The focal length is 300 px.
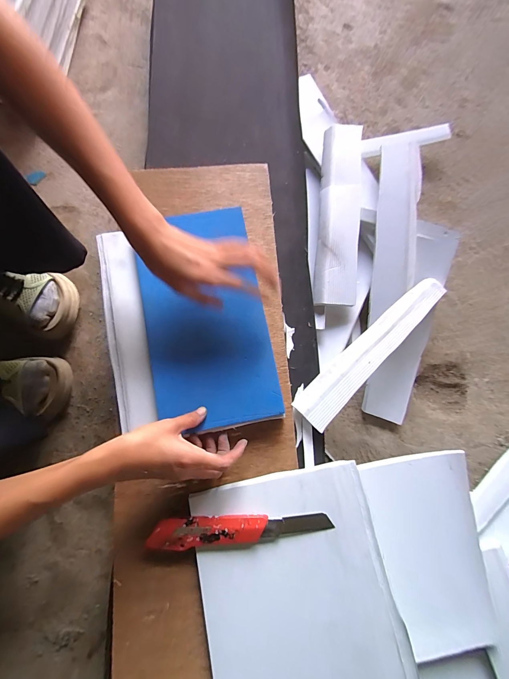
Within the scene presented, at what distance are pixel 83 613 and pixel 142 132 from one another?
2.544 feet

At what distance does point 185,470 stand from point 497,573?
40.3 cm

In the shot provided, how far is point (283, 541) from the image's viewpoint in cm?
34.7

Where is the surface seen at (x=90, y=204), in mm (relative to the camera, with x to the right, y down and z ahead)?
(-291, -239, 530)

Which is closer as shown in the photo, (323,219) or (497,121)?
(323,219)

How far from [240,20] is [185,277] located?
0.505 metres

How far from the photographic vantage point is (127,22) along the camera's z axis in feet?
1.993

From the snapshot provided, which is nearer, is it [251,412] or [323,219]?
[251,412]

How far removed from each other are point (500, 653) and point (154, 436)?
0.459m

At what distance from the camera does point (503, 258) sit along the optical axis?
51.6cm

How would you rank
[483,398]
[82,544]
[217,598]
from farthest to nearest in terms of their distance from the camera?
[483,398]
[82,544]
[217,598]

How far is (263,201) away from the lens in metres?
0.448

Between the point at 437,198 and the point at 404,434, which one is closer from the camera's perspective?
the point at 404,434

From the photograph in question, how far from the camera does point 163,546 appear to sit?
0.332 metres

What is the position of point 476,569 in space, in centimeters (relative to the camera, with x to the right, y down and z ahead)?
(27.0, 28.0, 36.4)

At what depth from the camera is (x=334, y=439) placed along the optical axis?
1.490 ft

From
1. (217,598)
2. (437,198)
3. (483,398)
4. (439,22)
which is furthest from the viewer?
(439,22)

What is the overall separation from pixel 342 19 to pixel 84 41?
1.702 ft

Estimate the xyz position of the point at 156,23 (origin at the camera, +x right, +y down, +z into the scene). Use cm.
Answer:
(-16.6, -53.7, 50.7)

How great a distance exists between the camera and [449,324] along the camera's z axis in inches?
19.59

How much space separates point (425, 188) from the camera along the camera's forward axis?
0.547m

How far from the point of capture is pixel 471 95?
0.573m

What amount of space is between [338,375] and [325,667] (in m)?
0.309
